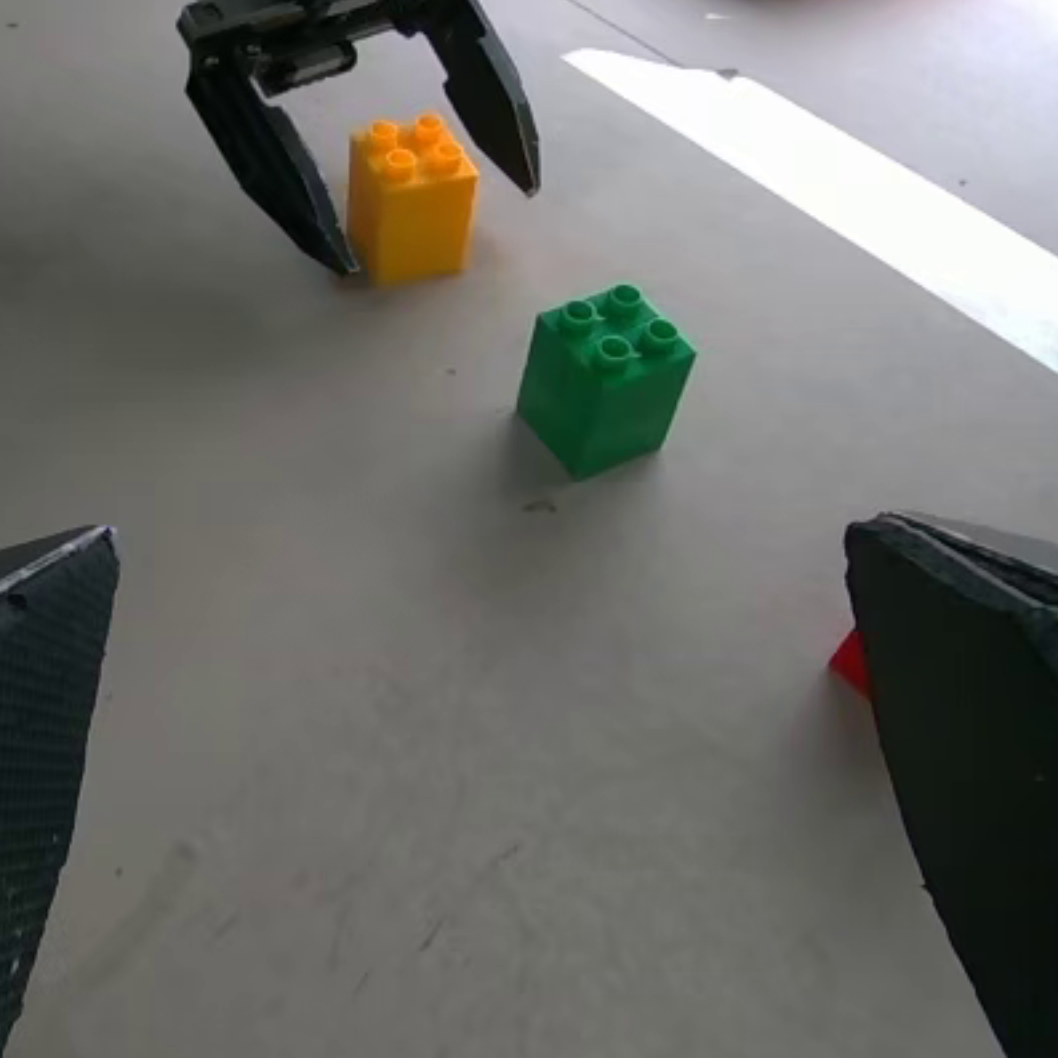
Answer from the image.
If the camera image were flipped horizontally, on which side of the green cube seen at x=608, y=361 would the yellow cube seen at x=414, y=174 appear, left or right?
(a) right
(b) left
a
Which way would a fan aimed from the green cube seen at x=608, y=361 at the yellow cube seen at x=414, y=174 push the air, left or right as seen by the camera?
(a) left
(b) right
a
